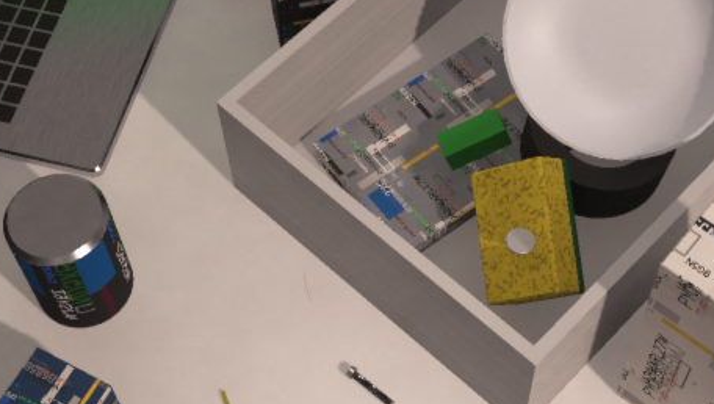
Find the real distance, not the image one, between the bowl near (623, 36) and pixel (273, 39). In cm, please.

30.6

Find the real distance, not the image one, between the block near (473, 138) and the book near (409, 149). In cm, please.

5.8

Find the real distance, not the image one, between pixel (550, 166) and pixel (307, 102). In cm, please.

20.6

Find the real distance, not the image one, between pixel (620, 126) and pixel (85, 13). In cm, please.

46.3

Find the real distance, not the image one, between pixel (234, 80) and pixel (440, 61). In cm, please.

17.3

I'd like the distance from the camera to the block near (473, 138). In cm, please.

106.0

